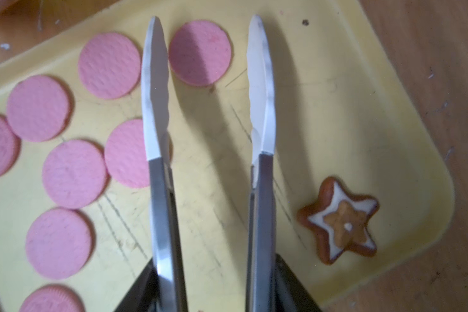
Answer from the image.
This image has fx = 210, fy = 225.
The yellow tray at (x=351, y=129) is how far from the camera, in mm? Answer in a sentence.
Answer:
From the lens, the yellow tray at (x=351, y=129) is about 147 millimeters away.
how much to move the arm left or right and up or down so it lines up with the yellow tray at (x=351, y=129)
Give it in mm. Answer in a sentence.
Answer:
Aligning the claw with the yellow tray at (x=351, y=129) in the end effector's frame takes 96 millimeters to the right and 30 millimeters up.
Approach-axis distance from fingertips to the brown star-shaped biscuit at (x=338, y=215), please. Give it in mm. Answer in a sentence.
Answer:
The forward offset of the brown star-shaped biscuit at (x=338, y=215) from the gripper's fingertips along the approach axis is 38 millimeters.
